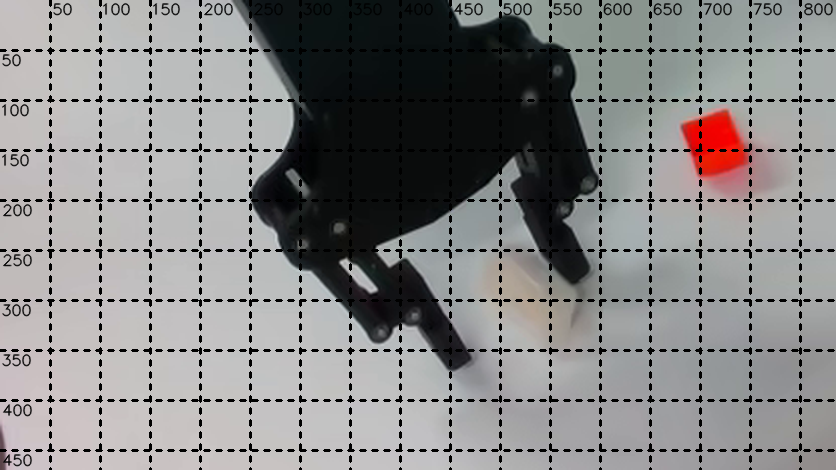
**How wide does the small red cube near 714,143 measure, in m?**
0.016 m

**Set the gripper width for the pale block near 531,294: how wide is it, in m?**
0.020 m

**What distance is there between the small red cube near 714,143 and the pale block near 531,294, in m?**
0.072 m

